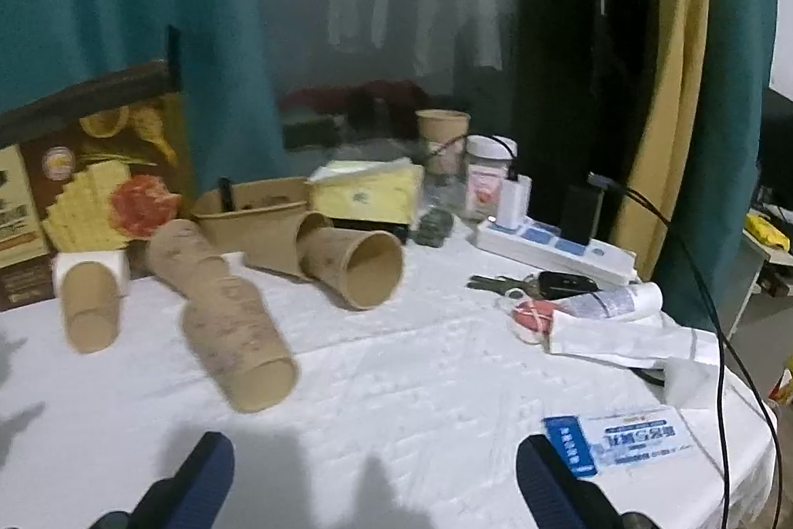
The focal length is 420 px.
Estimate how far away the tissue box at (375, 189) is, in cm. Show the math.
Real size ≈ 12.7 cm
Opposite edges: (310, 184), (419, 193)
Size in the image = √((419 − 310)² + (193 − 184)²) = 109 px
Distance = focal length × real size / size in the image = 420 × 12.7 / 109 = 48.9 cm
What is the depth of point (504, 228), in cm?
47.1
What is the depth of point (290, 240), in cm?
40.7
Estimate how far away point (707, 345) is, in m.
0.28
